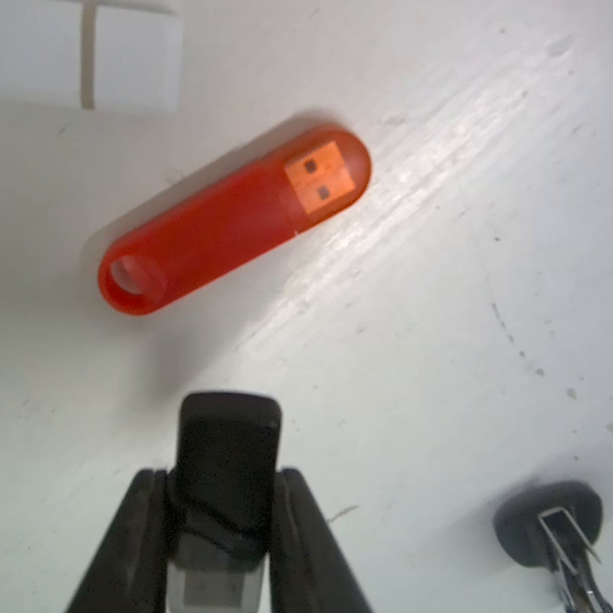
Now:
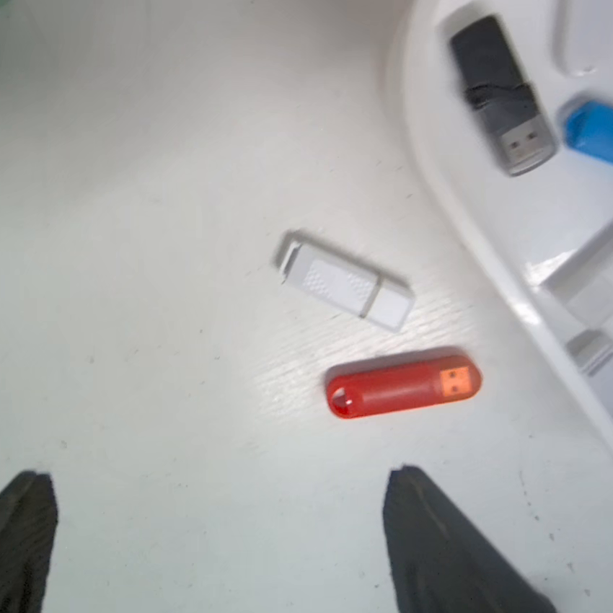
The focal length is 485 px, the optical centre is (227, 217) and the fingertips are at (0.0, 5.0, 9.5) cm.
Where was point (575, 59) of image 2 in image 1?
out of view
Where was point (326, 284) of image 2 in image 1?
out of view
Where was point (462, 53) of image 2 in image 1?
out of view
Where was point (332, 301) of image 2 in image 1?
[14, 86]
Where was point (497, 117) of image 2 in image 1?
out of view
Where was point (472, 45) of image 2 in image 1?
out of view
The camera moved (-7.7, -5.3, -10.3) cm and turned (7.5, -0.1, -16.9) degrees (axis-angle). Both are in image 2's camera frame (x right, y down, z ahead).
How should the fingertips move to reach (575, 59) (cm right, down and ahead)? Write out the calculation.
Match in image 1: out of view, so can't triangulate
Estimated depth: about 17.4 cm
Right of the camera: about 12.5 cm
Down from the camera: about -5.3 cm
From the fingertips = (right, down, depth) - fingertips = (12.5, -5.3, 17.4) - (0.0, 5.0, 9.5) = (12.5, -10.3, 7.9) cm
Would closing now pinch that exact spot? no
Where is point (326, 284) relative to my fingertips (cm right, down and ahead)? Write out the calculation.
Match in image 1: out of view, so can't triangulate
Estimated depth: about 19.7 cm
Right of the camera: about 4.0 cm
Down from the camera: about 2.5 cm
From the fingertips = (right, down, depth) - fingertips = (4.0, 2.5, 19.7) - (0.0, 5.0, 9.5) = (4.0, -2.5, 10.2) cm
Would closing now pinch that exact spot? no
